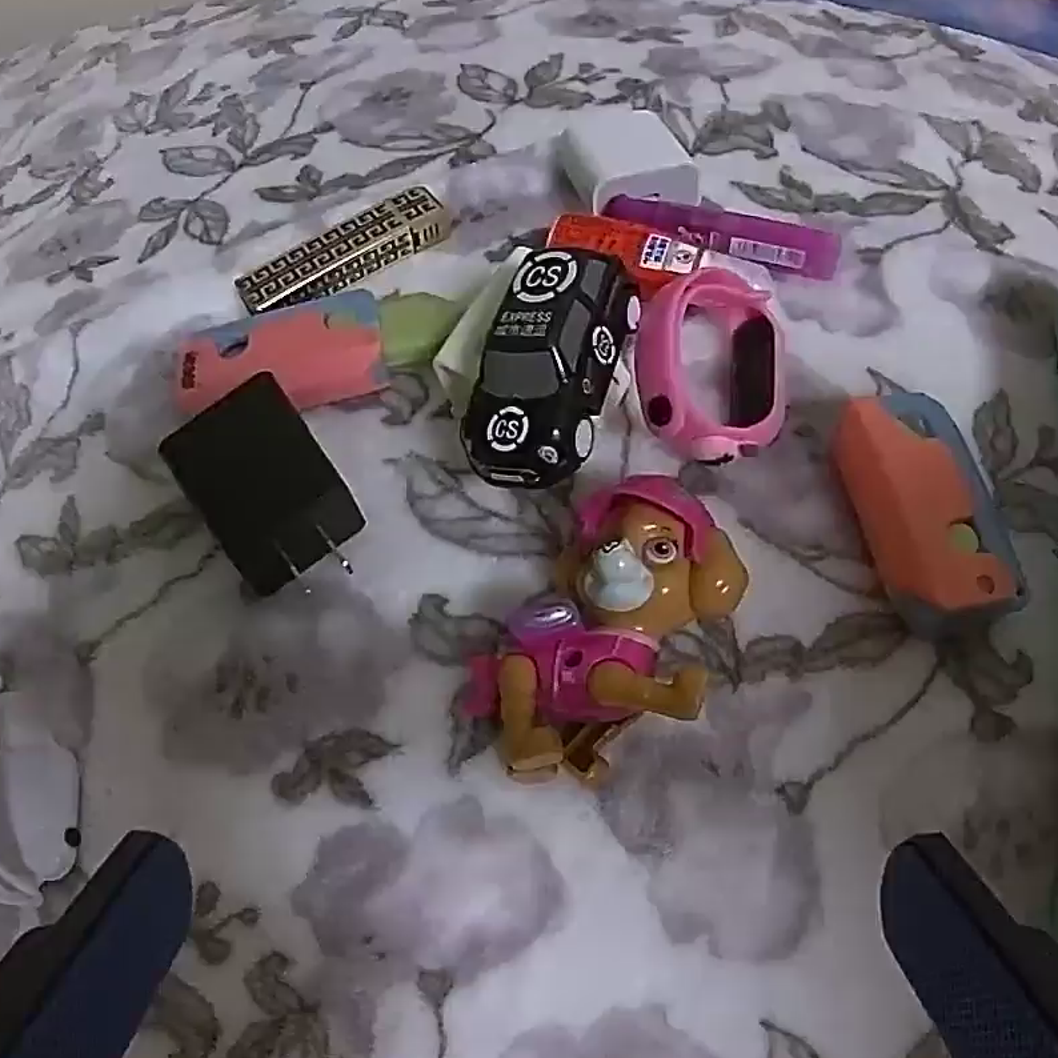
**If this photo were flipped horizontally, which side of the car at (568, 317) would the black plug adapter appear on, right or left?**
right

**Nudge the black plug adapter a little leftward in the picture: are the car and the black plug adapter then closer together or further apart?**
further apart

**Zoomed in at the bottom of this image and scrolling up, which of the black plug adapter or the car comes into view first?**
the black plug adapter

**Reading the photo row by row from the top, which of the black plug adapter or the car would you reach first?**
the car

